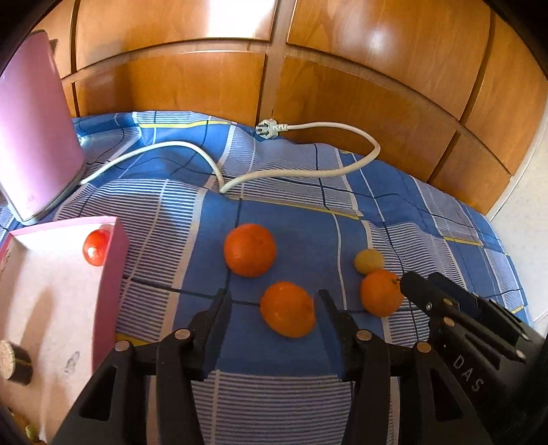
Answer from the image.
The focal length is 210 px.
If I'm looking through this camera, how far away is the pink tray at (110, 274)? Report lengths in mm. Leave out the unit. 110
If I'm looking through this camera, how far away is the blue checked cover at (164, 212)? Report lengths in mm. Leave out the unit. 176
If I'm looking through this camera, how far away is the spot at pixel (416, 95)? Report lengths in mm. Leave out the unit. 236
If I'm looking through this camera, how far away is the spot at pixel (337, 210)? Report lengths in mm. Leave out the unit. 233
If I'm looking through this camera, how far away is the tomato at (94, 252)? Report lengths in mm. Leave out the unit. 118
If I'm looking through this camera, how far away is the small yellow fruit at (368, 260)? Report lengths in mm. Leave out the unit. 174
